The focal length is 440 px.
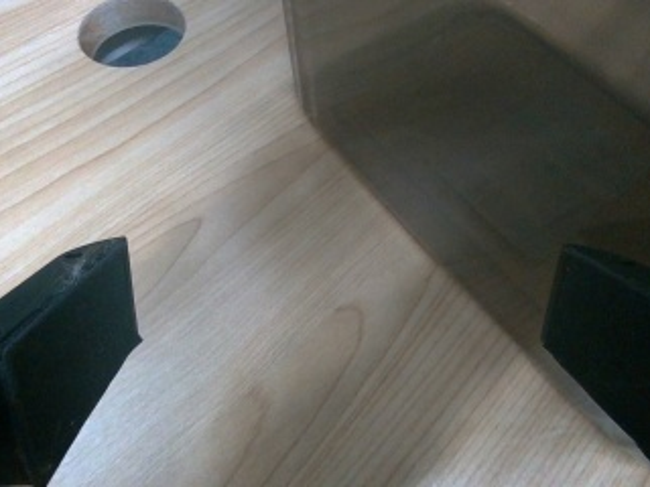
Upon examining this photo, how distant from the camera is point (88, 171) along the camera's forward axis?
16.7 centimetres

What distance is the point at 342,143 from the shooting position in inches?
6.75

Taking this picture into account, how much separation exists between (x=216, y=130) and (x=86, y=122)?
0.179 ft

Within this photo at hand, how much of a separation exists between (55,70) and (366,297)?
169 millimetres

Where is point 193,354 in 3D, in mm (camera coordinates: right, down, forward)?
(-43, 36, 140)

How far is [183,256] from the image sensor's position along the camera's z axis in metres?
0.155

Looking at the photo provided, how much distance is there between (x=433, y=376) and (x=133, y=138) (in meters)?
0.145

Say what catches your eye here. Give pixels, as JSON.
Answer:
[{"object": "smoky wall", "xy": [518, 153]}]

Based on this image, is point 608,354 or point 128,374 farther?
point 128,374

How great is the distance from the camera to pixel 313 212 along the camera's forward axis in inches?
6.55

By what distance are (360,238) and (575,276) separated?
0.085 meters

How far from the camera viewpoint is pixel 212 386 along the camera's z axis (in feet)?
0.447

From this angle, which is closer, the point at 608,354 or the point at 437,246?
the point at 608,354

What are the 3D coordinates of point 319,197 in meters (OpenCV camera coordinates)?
(-0.002, -0.017, 0.169)

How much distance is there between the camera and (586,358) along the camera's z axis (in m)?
0.085

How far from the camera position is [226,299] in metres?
0.149

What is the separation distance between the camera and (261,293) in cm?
15.1

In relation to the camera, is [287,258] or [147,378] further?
[287,258]
